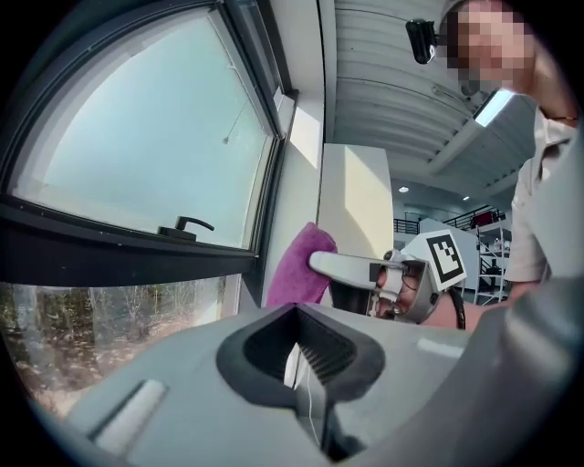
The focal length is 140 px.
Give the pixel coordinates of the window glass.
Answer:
(137, 147)

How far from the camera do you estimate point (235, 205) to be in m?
0.612

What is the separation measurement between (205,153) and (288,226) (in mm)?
517

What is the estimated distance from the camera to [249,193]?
715 millimetres

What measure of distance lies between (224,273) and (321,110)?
4.343 feet

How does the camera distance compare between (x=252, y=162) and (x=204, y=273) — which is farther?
(x=252, y=162)

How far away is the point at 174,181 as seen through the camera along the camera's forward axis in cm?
28.9

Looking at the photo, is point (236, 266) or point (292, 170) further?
point (292, 170)

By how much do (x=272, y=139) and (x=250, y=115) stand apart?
27.1cm

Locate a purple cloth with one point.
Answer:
(298,267)

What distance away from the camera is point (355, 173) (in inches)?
29.15

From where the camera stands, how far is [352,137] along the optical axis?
5.771 ft

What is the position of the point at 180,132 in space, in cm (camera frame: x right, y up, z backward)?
(-30.0, 27.0, -25.6)

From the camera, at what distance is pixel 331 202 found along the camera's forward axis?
2.408ft

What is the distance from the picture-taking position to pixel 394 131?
4.641ft

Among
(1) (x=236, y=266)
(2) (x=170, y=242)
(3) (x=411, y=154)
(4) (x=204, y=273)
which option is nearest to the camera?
(2) (x=170, y=242)

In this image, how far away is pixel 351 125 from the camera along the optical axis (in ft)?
5.101

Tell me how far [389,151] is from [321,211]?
2197mm

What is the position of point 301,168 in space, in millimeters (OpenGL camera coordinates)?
(58, 405, -807)
